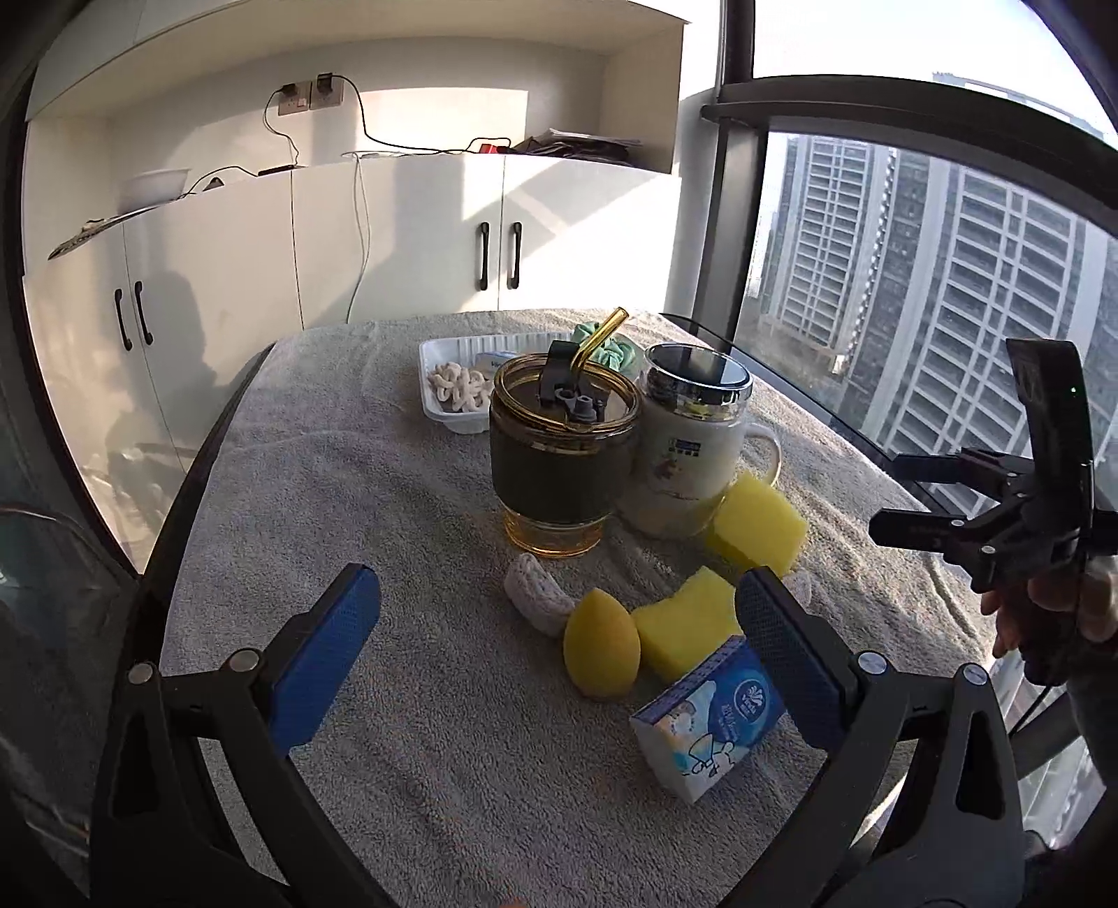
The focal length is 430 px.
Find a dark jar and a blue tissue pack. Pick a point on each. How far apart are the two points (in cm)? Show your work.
Dark jar: pixel (560, 474), depth ≈ 22.7 cm
Blue tissue pack: pixel (708, 720), depth ≈ 14.8 cm
Offset across the image ≈ 11.9 cm
Depth offset = 22.7 − 14.8 = 7.9 cm
Total distance = √(offset across the image² + depth offset²) = √(11.9² + 7.9²) = 14.3 cm
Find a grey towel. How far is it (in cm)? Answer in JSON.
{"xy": [460, 764], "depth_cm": 15.9}
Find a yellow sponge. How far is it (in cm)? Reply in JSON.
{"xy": [754, 528], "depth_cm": 26.0}
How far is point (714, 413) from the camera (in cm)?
24.8
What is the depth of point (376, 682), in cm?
19.0
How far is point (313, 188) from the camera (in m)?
0.555
